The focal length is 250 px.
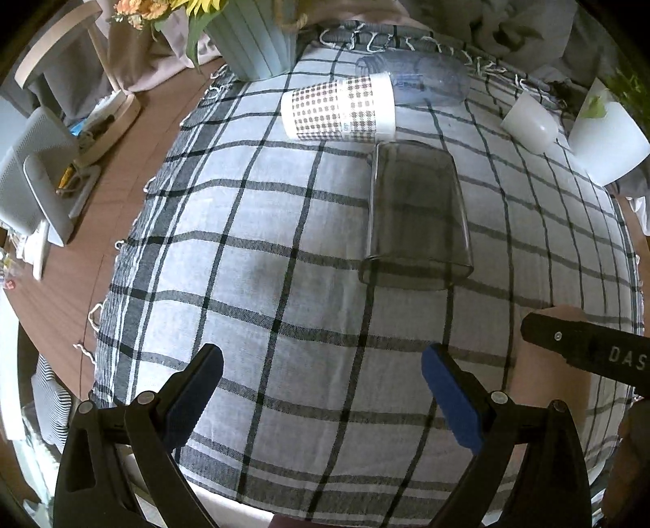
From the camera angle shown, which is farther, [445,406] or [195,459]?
[195,459]

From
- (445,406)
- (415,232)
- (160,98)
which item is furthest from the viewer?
(160,98)

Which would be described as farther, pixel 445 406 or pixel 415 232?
pixel 415 232

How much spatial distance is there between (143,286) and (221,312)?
91 mm

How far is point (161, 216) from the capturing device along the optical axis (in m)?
0.205

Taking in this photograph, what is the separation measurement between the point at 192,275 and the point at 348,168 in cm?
16.0

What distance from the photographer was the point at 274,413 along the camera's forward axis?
152 millimetres

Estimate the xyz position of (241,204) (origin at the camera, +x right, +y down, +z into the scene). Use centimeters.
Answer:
(-6.9, -6.1, 20.1)

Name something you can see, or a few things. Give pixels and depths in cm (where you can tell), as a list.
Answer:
- wooden table (121, 195): 23.5 cm
- ribbed pale blue vase (255, 41)
- white pot (607, 134)
- clear bluish cup (422, 77)
- smoky transparent cup (418, 215)

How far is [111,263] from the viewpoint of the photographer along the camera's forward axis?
20.5 cm

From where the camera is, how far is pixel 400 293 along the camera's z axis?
171mm

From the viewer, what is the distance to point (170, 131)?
10.26 inches

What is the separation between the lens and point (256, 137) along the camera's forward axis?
225 mm

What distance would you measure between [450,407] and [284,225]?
6.52 inches

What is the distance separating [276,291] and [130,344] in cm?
15.0

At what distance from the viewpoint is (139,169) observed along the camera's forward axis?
244 mm

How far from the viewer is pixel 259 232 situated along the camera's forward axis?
19.2cm

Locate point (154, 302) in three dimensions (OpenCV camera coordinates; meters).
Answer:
(-0.146, 0.023, 0.181)
